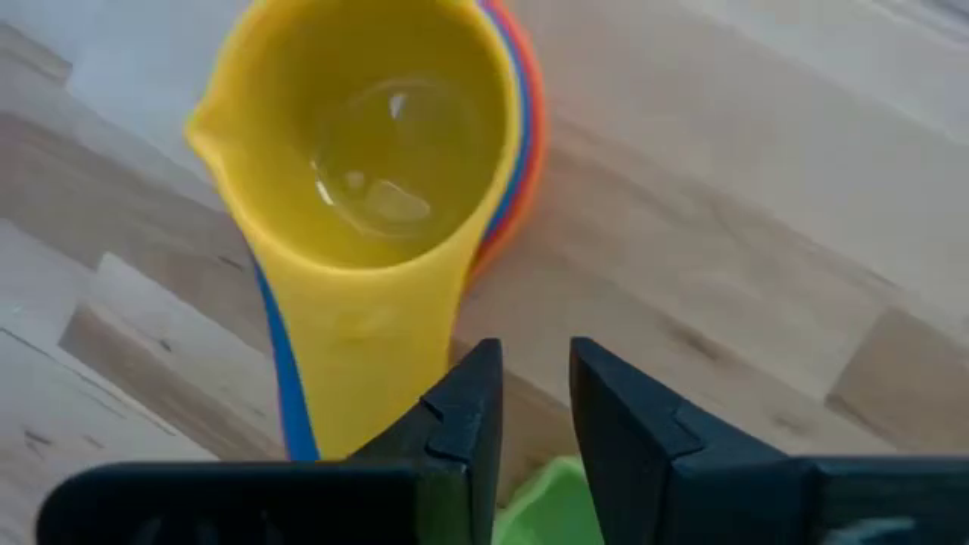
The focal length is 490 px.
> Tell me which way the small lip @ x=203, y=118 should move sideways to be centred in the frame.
right
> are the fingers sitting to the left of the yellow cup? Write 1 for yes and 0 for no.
0
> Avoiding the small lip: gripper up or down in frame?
down
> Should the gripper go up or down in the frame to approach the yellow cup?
up
